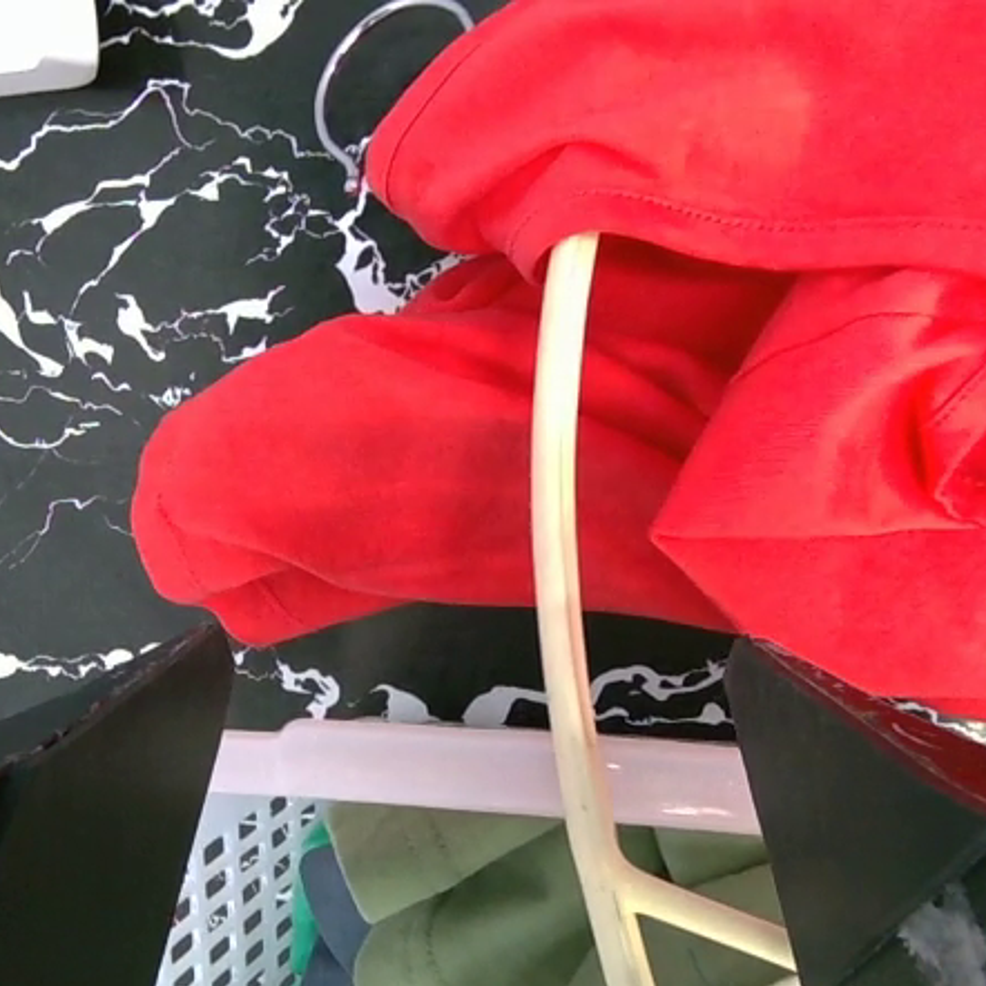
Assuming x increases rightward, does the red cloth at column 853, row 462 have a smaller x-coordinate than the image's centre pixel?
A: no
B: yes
A
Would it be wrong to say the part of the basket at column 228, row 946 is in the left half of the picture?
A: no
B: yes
A
